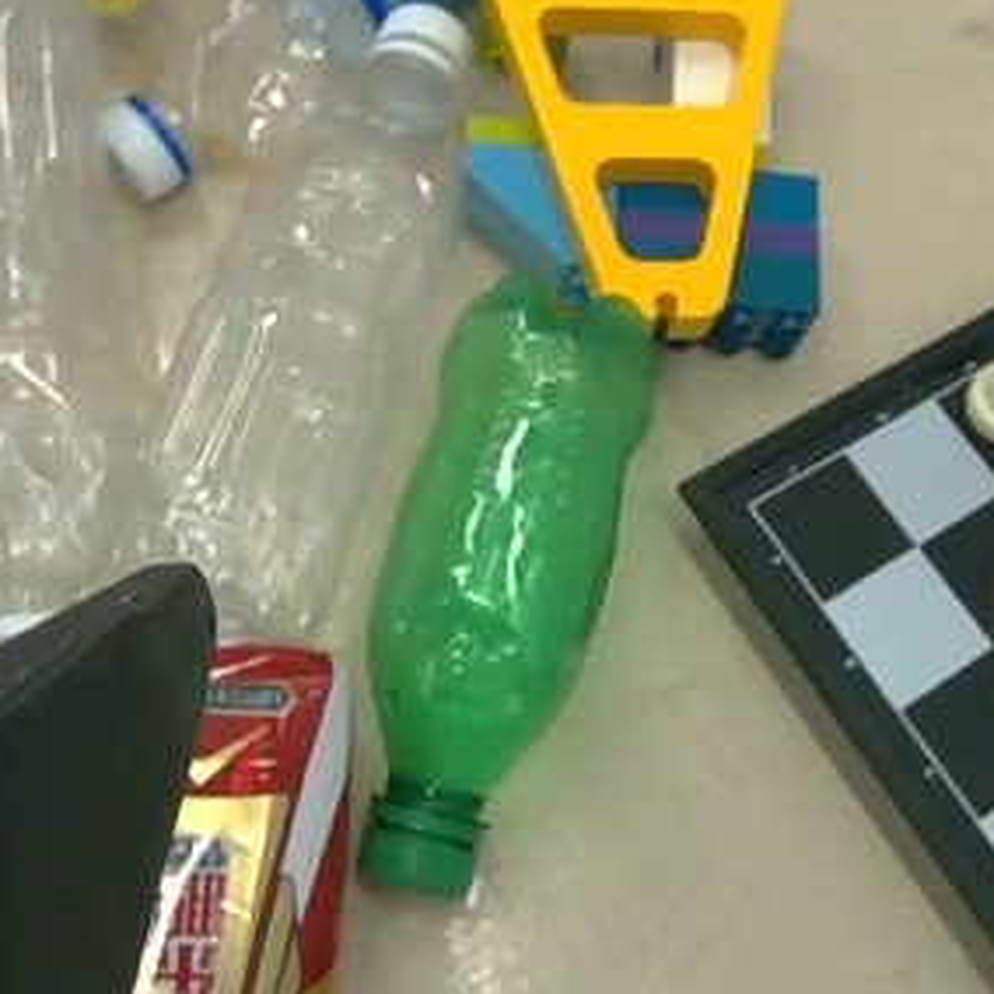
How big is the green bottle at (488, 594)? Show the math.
Real size ≈ 15.3 cm
Endpoints: (404, 888), (570, 310)
Size in pixels = √((570 - 404)² + (888 - 310)²) = 601 px
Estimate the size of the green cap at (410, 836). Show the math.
Real size ≈ 2.7 cm
Endpoints: (368, 826), (474, 851)
Size in pixels = √((474 - 368)² + (851 - 826)²) = 109 px
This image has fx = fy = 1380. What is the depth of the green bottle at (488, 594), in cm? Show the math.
Distance = focal length · real size / size in pixels = 1380 · 15.3 / 601 = 35.1 cm
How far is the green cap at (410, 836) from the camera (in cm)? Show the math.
Distance = focal length · real size / size in pixels = 1380 · 2.7 / 109 = 34.2 cm
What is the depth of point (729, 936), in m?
0.363
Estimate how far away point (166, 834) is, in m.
0.137
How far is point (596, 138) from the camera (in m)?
0.409
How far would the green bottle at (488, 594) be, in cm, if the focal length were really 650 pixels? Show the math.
Distance = focal length · real size / size in pixels = 650 · 15.3 / 601 = 16.5 cm
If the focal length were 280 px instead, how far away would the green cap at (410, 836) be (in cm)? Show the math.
Distance = focal length · real size / size in pixels = 280 · 2.7 / 109 = 6.9 cm
